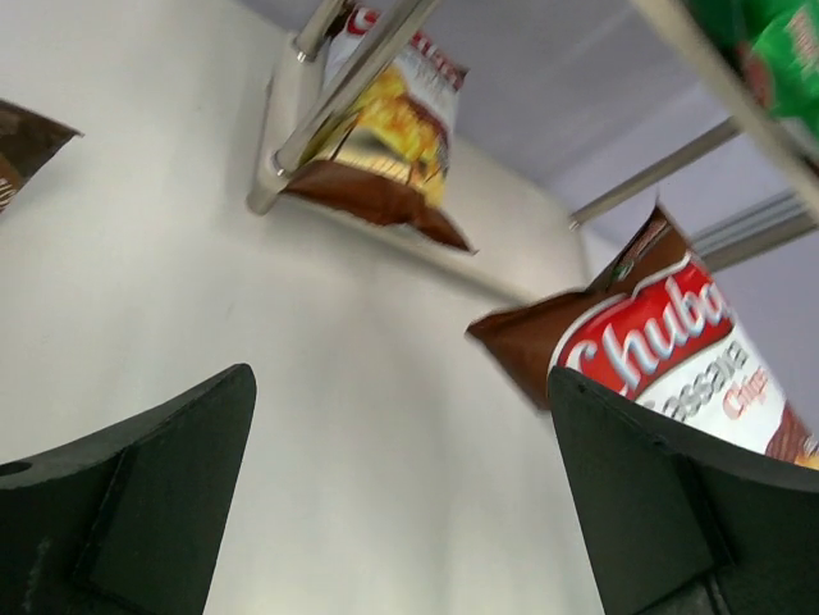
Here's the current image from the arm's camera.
tool tip to the silver rail @ 393,31, distance please
I need it in centimeters. Answer in JSON.
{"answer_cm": 26.1}
how far ahead of the gripper tips is the bag @ 379,167 along its axis
I need it in centimeters. Answer in JSON.
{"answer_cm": 25.8}
The bag @ 379,167: left or right of the hand? Answer in JSON.
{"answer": "left"}
